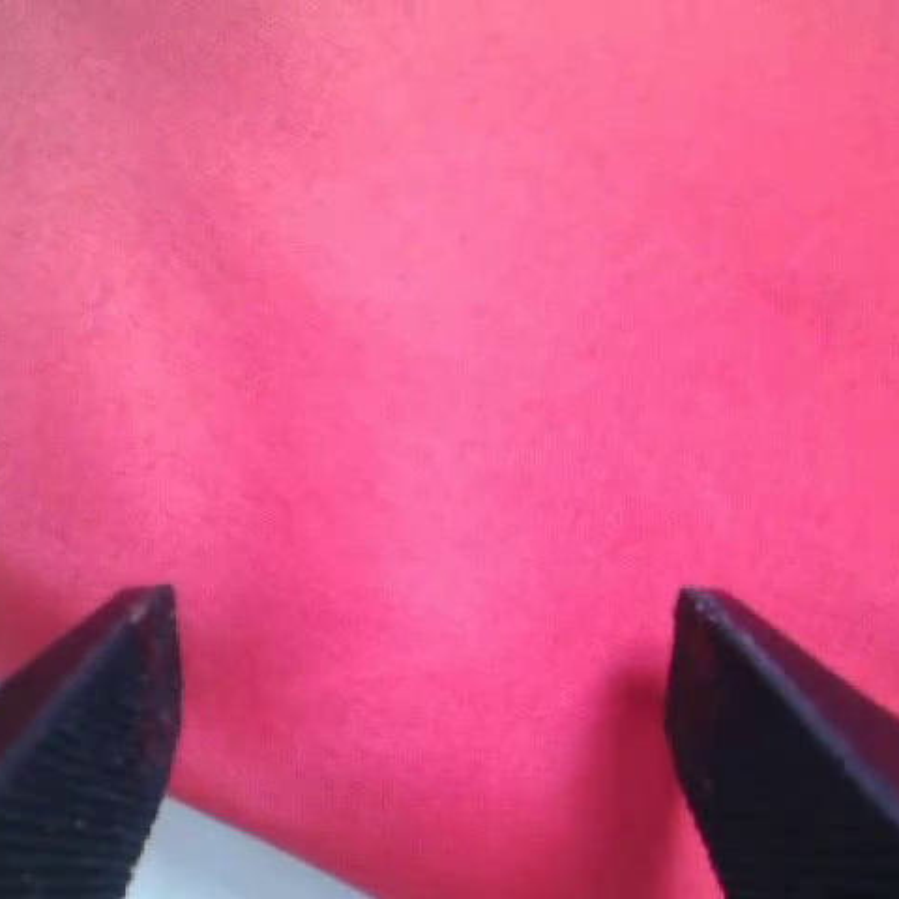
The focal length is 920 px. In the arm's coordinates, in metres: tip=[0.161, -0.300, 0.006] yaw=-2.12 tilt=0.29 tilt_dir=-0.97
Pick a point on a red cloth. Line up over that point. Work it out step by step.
Red cloth: at (418, 332)
Spot straight below the gripper: (426, 632)
Gap right in the image ≈ 0.000 m
Gap up in the image ≈ 0.041 m
Image right, in the arm's axes = (cos(yaw), sin(yaw)) = (cos(-2.12), sin(-2.12)) = (-0.522, -0.853)
Image up, in the arm's axes = (-sin(yaw), cos(yaw)) = (0.853, -0.522)
Move = gap right × image right + gap up × image up = 0.000 × (-0.522, -0.853) + 0.041 × (0.853, -0.522) = (0.035, -0.021) m
Goal = tip + move = (0.161, -0.300) + (0.035, -0.021) = (0.196, -0.321) m
Length of the move = √(0.035² + (-0.021)²) = 0.041 m
Lined up to begin with (within 0.02 m)? 0.041 ≥ 0.02, so no
